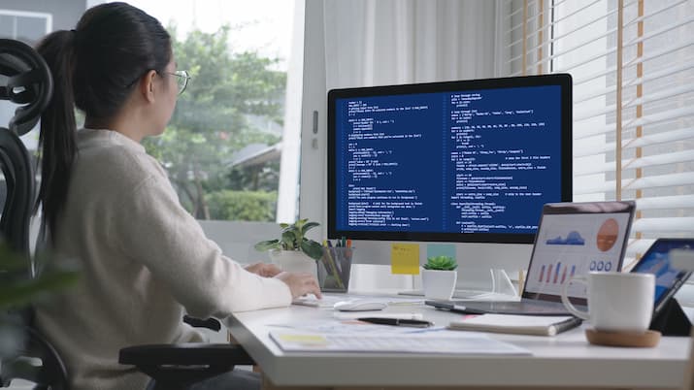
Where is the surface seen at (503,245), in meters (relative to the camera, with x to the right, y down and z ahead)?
(0.38, 0.12, 1.87)

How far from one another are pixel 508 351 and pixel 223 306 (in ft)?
1.91

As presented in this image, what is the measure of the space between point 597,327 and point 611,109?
1.34 m

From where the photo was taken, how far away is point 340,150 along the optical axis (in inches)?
81.0

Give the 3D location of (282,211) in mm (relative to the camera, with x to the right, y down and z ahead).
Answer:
(-269, 67, 3254)

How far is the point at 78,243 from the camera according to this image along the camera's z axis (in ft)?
4.40

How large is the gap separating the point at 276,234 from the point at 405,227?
1.13 m

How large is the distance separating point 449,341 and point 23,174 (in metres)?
0.72

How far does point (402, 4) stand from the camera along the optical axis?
2.95m

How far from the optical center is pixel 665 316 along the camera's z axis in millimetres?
1146

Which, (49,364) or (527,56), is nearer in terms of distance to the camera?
(49,364)

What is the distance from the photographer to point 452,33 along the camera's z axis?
2.97 m

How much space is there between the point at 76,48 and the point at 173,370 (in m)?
0.68

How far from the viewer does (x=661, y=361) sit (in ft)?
2.79

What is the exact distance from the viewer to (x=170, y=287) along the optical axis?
128 cm

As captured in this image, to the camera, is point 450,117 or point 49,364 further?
point 450,117

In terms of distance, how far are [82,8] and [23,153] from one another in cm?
213

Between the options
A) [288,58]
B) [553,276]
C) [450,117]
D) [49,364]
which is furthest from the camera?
[288,58]

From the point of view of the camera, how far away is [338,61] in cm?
291

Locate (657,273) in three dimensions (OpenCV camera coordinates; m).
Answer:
(0.49, 0.12, 1.23)

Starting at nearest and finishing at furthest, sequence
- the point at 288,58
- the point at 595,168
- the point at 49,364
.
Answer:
the point at 49,364
the point at 595,168
the point at 288,58

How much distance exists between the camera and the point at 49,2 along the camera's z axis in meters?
3.15

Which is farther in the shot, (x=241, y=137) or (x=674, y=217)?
(x=241, y=137)
